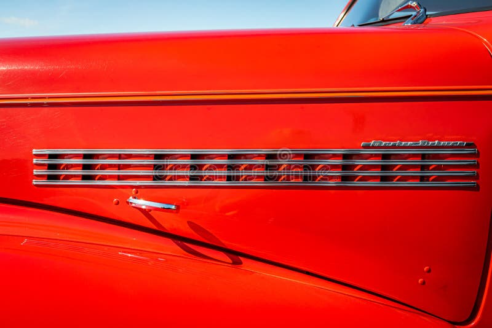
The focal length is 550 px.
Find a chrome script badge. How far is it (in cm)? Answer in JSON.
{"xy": [416, 144], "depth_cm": 105.3}
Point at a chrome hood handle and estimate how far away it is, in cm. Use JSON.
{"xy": [149, 204], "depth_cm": 107.5}
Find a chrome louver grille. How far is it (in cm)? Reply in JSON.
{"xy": [257, 166], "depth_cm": 108.2}
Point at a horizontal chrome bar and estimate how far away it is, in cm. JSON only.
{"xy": [263, 151], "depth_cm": 107.7}
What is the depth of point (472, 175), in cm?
105.2
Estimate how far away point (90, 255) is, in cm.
104.2
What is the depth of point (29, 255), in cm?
103.6
